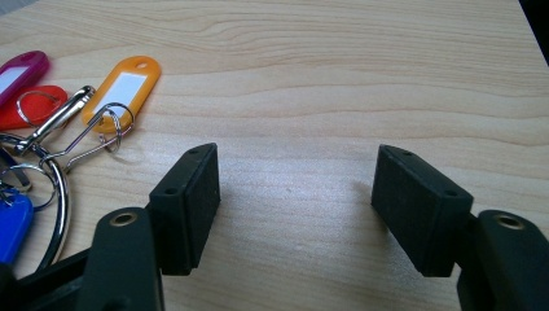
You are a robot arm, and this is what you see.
Verify: the point at column 218, row 132 has smaller depth from the camera than the point at column 227, row 240. Reply YES or NO.
NO
What's the 3D distance the point at column 352, row 249 to the point at column 218, row 132? No need to be exact.
7 cm
Say the depth of the point at column 60, row 162. No need to be exact.
11 cm
please estimate depth for the point at column 537, row 158
No need to be exact.
12 cm
Give the depth of the point at column 346, row 108 relative to the camera. No need to be exact.
13 cm
